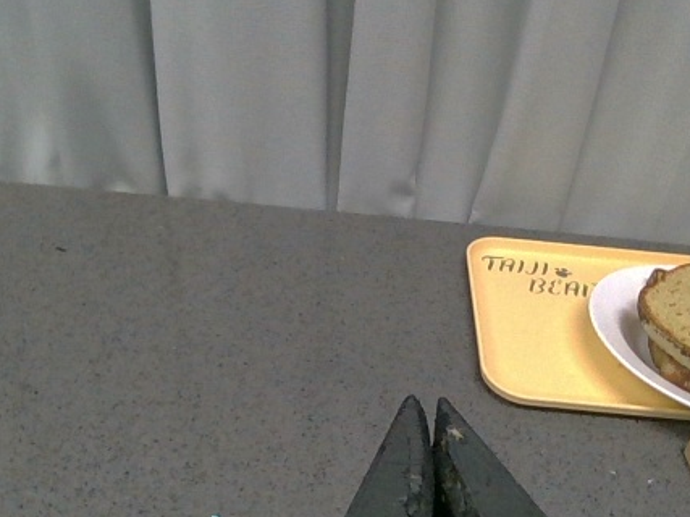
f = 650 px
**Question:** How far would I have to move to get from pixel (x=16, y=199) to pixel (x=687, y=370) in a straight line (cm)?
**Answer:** about 65.8 cm

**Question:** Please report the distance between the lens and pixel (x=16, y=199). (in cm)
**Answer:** about 69.5 cm

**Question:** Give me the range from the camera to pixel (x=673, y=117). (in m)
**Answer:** about 0.624 m

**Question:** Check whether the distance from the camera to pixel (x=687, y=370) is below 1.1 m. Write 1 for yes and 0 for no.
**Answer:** 1

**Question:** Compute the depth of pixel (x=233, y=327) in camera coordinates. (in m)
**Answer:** about 0.529 m

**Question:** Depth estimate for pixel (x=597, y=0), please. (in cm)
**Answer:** about 56.1 cm

